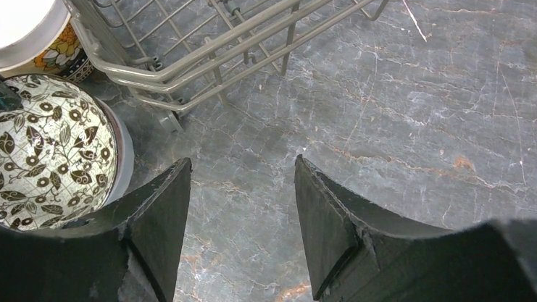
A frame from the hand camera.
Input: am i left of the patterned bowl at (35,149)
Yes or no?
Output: no
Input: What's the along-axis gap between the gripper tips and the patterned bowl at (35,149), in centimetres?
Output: around 6.8 cm
